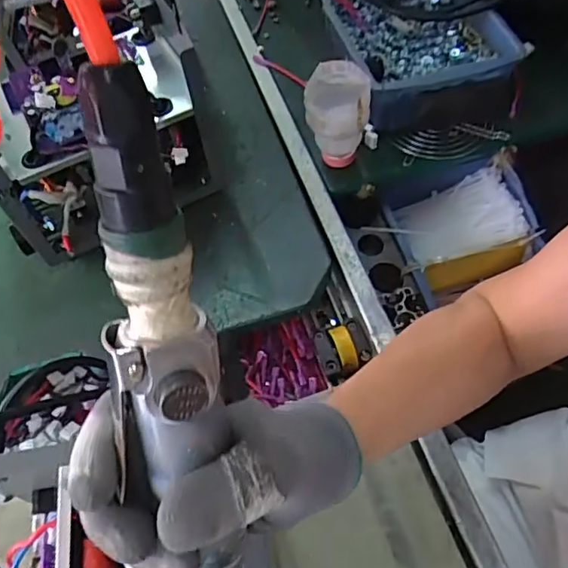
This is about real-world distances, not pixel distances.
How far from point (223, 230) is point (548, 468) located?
406 mm

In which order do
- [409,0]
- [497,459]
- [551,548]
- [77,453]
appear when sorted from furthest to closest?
[409,0], [497,459], [551,548], [77,453]

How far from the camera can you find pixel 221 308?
56.6 centimetres

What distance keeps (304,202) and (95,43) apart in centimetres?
47.9

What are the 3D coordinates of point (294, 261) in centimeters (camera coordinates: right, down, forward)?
(1.1, -2.3, 59.2)

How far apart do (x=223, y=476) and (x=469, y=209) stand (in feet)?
1.84

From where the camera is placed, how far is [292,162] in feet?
2.20

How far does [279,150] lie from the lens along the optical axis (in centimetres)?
67.6

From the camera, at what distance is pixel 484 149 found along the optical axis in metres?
0.67

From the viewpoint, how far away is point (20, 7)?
0.66 metres

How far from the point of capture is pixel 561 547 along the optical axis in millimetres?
499

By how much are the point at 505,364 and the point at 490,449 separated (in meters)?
0.24

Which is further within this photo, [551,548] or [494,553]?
[551,548]

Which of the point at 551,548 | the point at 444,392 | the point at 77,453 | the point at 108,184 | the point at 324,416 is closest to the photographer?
the point at 108,184

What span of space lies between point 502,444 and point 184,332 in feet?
1.62

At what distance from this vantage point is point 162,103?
21.05 inches

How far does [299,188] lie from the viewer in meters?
0.64

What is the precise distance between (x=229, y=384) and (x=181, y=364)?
34 mm

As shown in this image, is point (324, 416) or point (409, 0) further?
point (409, 0)

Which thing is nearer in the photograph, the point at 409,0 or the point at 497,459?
the point at 497,459

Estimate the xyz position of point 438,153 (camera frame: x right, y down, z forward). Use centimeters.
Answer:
(18.4, -15.5, 66.6)

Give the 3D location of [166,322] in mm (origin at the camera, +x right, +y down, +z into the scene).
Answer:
(-41, 14, 199)

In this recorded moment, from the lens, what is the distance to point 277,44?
784mm
